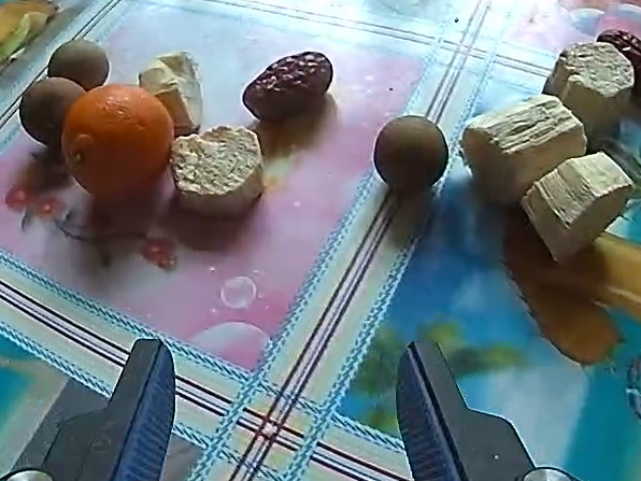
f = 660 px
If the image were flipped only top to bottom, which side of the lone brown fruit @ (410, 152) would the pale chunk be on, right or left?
Left.
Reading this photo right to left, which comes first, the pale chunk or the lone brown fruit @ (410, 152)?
The lone brown fruit.
